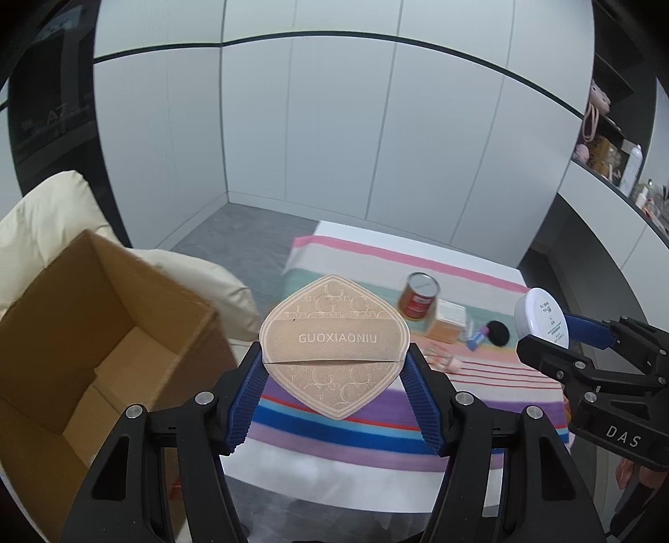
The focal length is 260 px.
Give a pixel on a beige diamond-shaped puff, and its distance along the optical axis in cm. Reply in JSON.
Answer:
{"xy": [333, 345], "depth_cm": 11.2}

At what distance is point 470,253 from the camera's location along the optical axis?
1252 millimetres

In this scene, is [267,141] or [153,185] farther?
[267,141]

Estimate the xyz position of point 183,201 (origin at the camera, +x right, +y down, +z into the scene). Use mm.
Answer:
(-792, -429, 1144)

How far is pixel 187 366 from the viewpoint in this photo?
0.535 ft

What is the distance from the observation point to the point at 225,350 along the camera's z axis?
0.746ft

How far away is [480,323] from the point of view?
0.422 metres

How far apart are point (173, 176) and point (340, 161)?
2.745 feet

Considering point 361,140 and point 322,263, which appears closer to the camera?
point 322,263

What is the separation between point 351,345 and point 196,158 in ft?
4.640

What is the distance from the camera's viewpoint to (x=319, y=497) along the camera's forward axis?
0.217 metres

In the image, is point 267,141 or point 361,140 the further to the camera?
point 267,141

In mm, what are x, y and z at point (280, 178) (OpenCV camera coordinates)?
(-289, -578, 1316)

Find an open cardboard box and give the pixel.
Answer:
[90,334]

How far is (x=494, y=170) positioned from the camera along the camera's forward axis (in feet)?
3.016

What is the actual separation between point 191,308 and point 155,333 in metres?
0.209

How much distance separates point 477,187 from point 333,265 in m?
0.945

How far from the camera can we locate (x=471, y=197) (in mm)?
1050

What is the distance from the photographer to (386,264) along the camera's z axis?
20.10 inches
